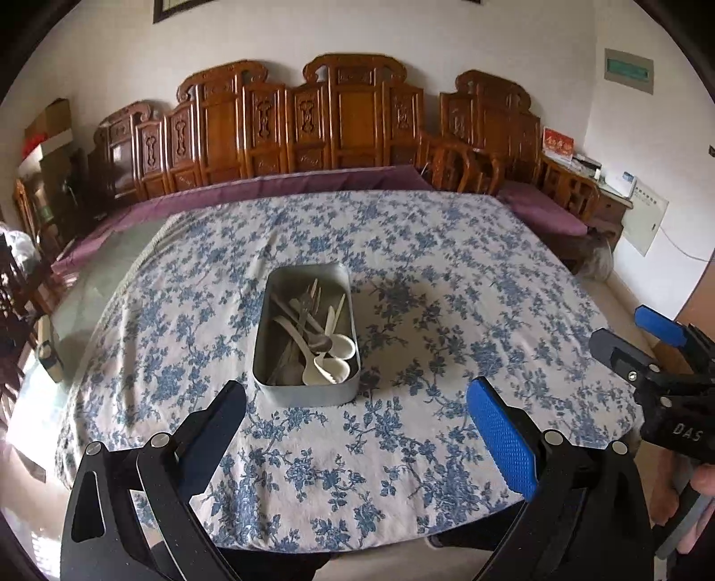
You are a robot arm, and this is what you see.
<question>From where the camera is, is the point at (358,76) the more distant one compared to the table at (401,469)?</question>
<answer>Yes.</answer>
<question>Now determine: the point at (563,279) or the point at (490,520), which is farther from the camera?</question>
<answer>The point at (563,279).</answer>
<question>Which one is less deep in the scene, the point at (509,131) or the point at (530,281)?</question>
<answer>The point at (530,281).</answer>
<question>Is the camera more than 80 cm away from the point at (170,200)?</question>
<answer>Yes.</answer>
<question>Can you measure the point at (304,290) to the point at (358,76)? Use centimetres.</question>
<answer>125.1 cm.</answer>
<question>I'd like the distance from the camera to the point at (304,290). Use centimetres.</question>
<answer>43.9 cm.</answer>
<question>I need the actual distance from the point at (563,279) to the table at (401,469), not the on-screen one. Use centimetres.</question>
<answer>54.1 cm.</answer>
